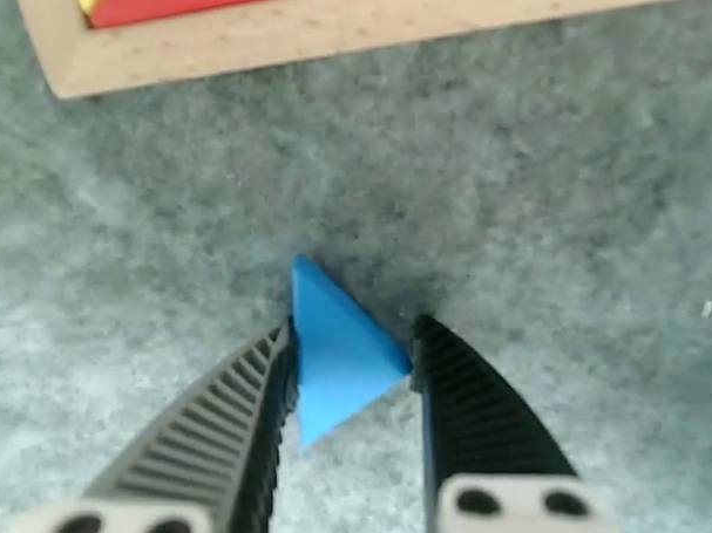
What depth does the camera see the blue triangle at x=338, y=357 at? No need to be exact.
0.11 m, roughly.
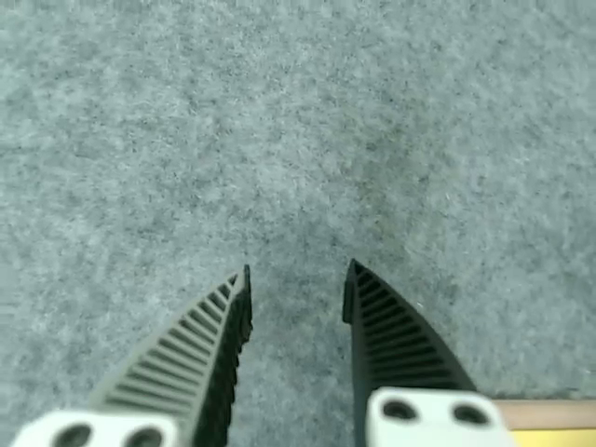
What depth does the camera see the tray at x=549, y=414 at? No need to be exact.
0.17 m, roughly.
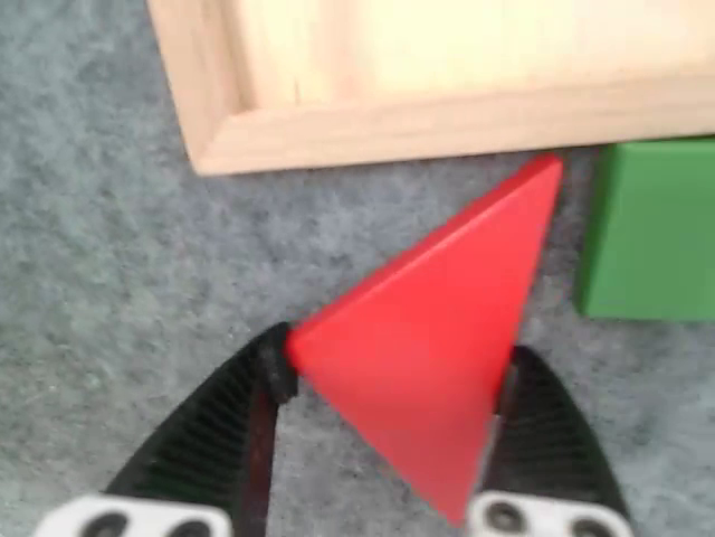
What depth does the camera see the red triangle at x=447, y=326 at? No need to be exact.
0.11 m, roughly.
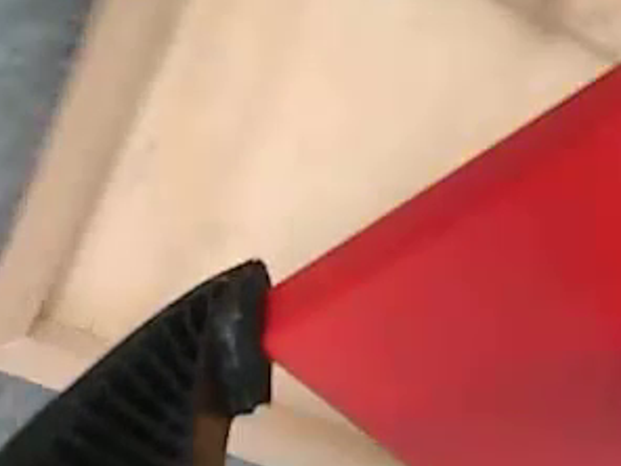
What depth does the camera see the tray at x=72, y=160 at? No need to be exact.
0.18 m, roughly.
